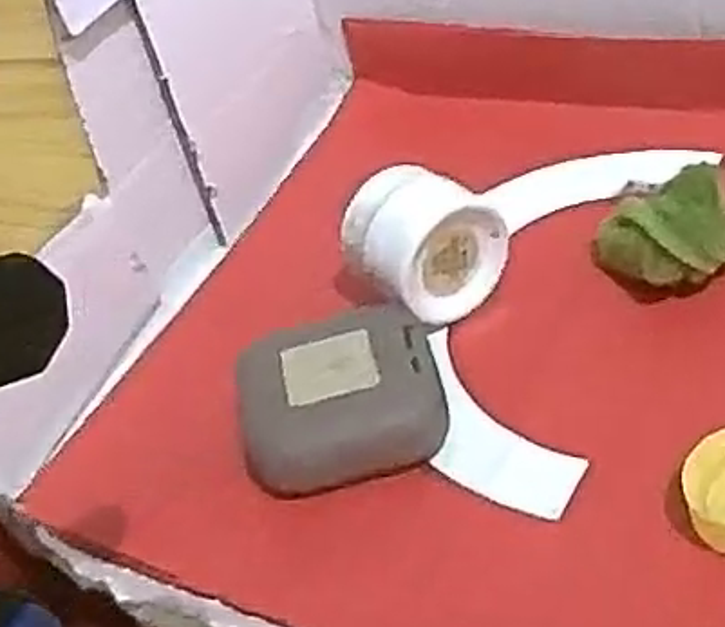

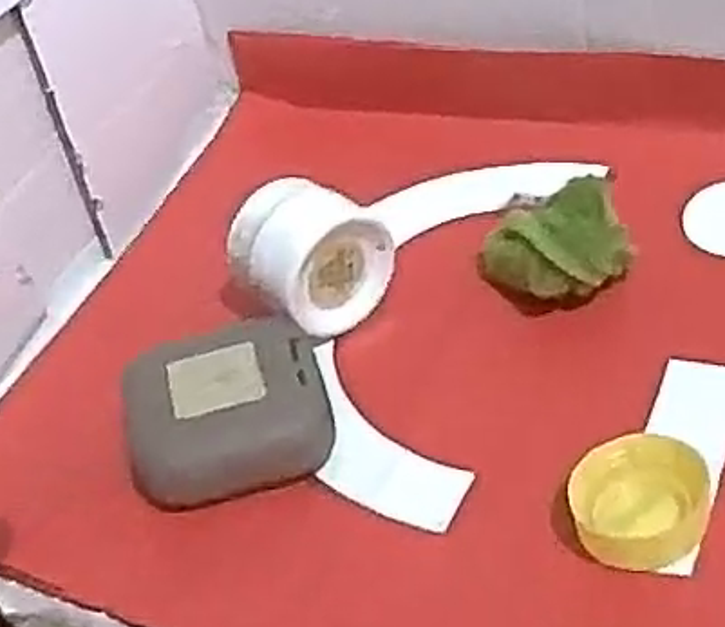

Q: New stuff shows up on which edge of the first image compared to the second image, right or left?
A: left
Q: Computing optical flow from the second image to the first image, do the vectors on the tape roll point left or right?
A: right
